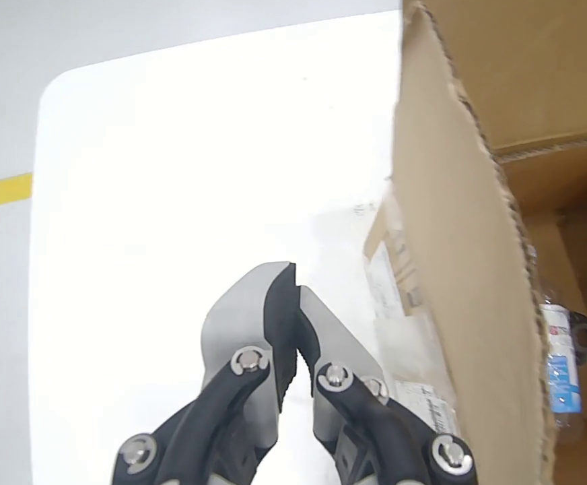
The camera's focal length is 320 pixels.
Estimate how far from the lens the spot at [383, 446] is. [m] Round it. Approximately 0.06 meters.
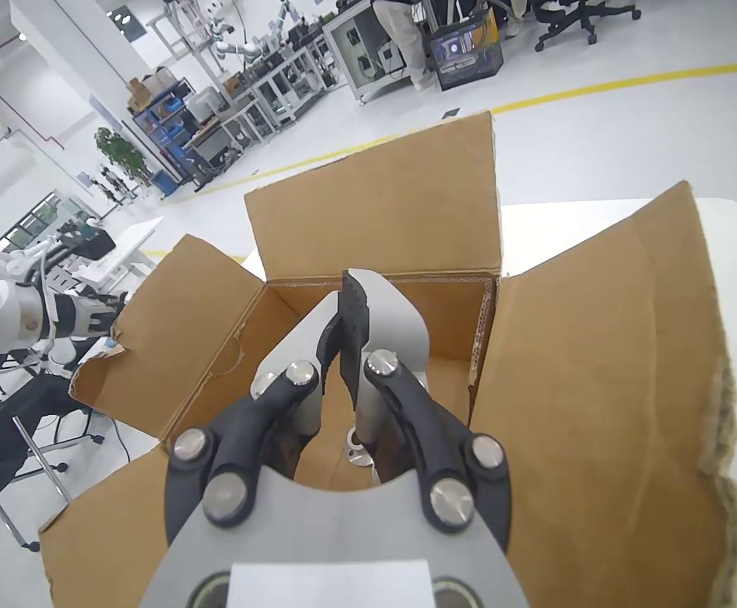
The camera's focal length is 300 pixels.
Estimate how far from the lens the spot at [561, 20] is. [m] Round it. Approximately 2.07 meters.
